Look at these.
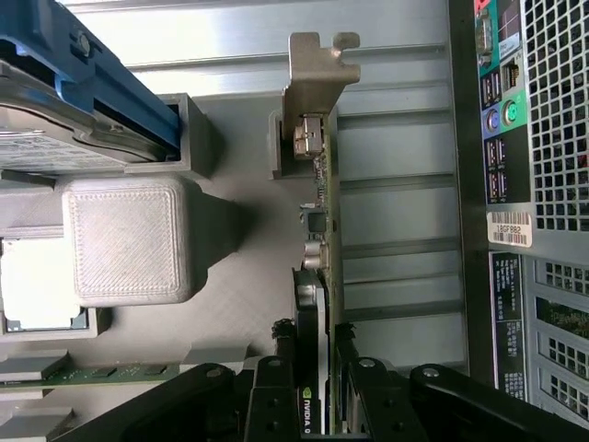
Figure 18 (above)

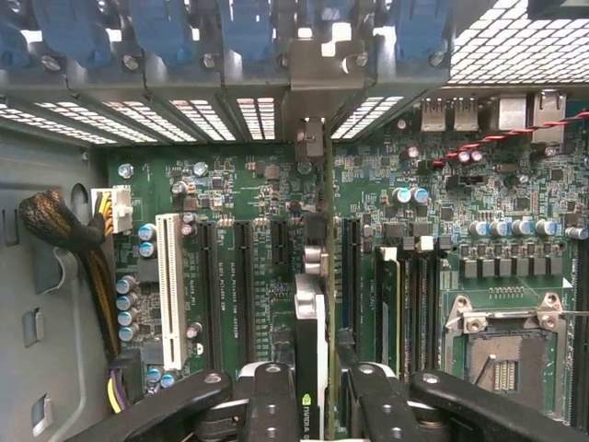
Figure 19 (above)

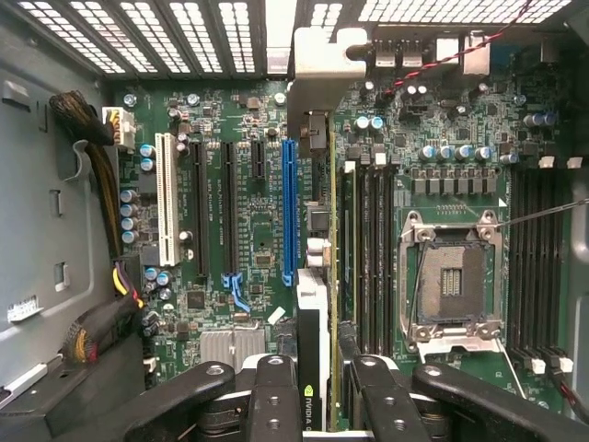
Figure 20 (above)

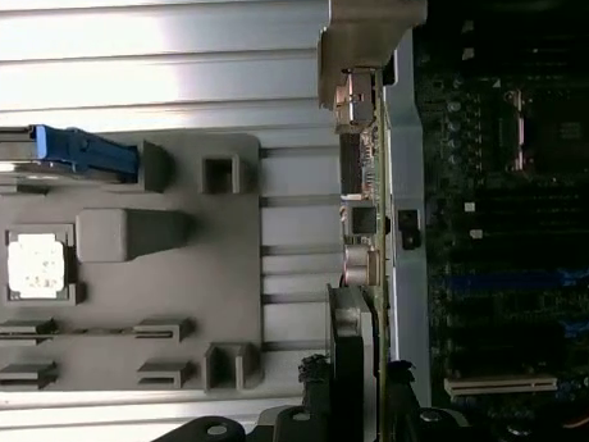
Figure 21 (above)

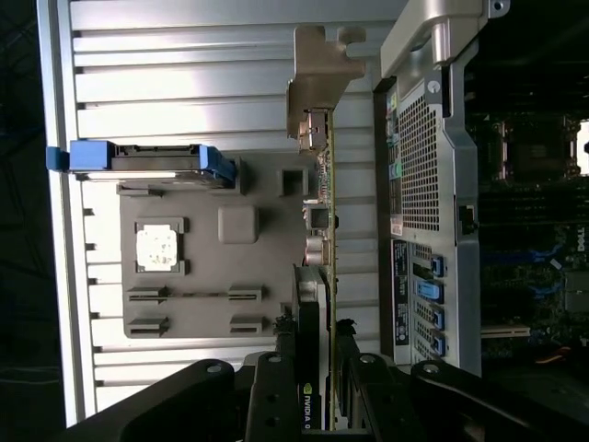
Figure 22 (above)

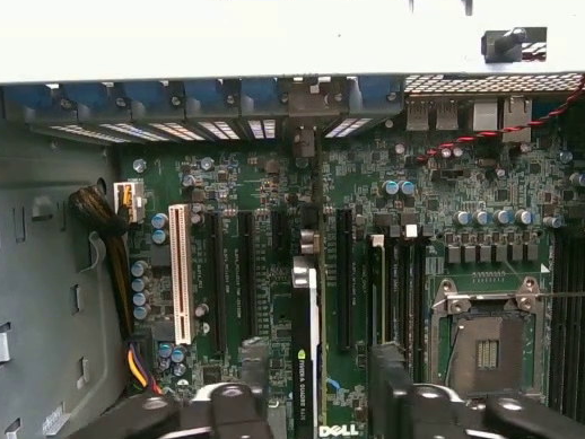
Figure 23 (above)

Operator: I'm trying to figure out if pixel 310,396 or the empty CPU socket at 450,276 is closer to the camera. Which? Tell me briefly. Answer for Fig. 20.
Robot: Pixel 310,396, it seems.
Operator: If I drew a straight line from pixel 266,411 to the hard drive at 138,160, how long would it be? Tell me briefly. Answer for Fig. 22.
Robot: Estimated: 9 inches.
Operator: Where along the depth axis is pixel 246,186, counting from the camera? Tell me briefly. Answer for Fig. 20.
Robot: Estimated at 10 inches.
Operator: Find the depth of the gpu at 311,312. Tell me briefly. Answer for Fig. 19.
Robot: Looks like 5 inches.
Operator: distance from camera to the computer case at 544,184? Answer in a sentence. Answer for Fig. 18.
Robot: I'd say 6 inches.
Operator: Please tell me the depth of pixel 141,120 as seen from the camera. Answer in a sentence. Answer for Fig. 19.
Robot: I'd say 5 inches.
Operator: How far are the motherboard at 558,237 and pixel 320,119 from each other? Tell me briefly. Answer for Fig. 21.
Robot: Best guess: 8 inches.
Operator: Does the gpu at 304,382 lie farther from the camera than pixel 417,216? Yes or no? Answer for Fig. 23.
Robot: No.
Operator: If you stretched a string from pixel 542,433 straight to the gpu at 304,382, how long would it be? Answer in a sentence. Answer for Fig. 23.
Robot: That's roughly 6 inches.
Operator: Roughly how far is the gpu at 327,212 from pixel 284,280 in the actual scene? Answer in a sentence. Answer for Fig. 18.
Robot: They're about 3 inches apart.
